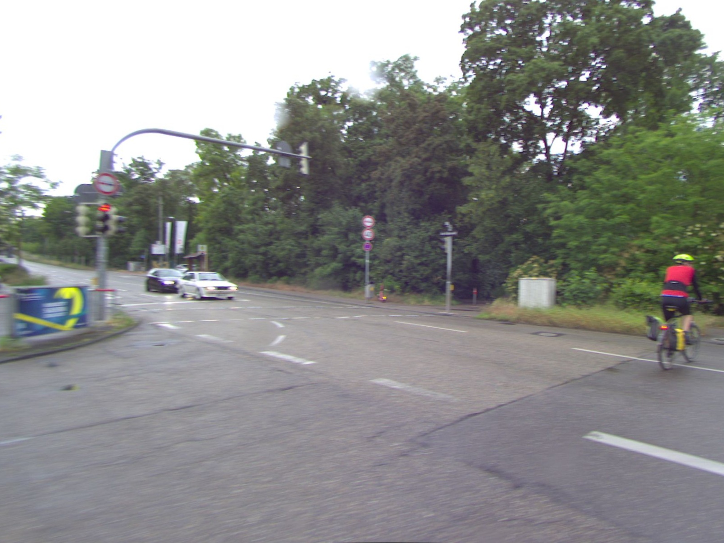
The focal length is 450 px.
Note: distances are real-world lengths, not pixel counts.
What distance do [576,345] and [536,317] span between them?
539cm

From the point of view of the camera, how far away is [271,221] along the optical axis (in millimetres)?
39990

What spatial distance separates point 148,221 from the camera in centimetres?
7758

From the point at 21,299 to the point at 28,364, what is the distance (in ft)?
5.57

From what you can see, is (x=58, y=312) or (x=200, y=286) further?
(x=200, y=286)

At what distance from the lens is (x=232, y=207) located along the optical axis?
151 ft

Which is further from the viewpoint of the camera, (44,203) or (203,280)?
(44,203)

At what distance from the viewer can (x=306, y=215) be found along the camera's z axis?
37.2 metres

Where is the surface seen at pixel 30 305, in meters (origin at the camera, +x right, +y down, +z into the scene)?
(-6.34, 0.63, 9.03)

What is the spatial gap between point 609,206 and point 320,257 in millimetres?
21120

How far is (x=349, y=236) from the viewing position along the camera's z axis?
30.6 m

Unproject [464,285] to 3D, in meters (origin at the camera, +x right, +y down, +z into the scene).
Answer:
(7.86, 1.00, 33.66)

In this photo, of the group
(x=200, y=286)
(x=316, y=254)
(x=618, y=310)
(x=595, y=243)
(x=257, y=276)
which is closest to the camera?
(x=618, y=310)

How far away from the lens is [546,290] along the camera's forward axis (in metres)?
14.7

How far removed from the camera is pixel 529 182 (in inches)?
903

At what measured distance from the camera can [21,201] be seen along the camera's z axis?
32649mm

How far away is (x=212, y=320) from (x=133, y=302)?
7.87 metres

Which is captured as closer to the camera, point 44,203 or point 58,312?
point 58,312

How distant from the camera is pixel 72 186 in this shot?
41.8 ft

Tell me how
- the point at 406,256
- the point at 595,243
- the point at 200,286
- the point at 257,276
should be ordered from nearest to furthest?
1. the point at 595,243
2. the point at 200,286
3. the point at 406,256
4. the point at 257,276

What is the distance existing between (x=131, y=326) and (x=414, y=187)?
20266mm

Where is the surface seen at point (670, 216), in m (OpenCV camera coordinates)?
(11.85, -2.02, 16.36)

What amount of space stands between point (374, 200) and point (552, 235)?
23.6m
